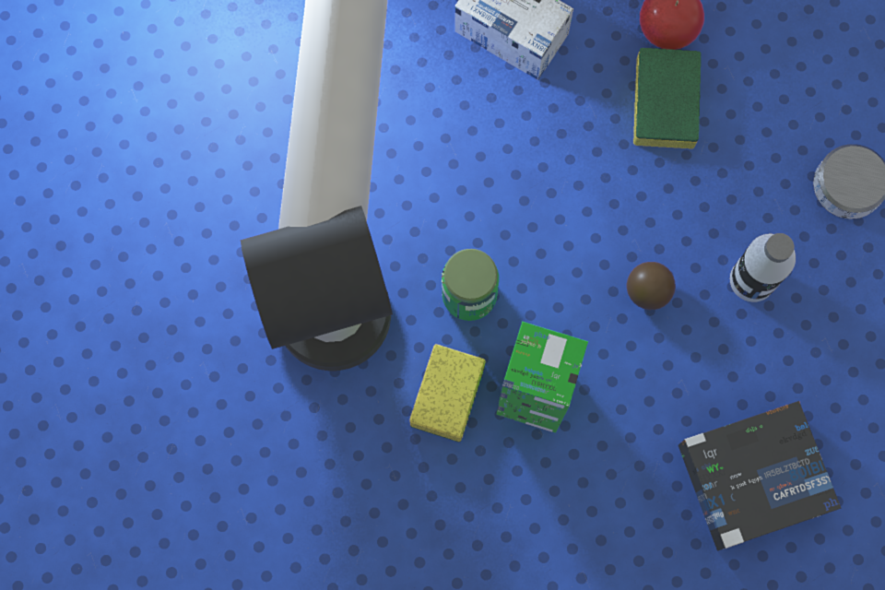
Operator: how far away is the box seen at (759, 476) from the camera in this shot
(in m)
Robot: ~1.67 m.
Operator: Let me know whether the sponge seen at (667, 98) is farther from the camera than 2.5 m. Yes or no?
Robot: No.
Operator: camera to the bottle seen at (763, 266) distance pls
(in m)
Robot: ~1.66 m.
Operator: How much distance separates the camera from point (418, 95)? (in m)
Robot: ~1.83 m.
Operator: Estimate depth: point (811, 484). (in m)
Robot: ~1.67 m.
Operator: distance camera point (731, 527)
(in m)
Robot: ~1.66 m.
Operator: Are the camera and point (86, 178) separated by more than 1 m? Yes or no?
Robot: Yes.
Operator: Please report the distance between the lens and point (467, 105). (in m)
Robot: ~1.83 m.
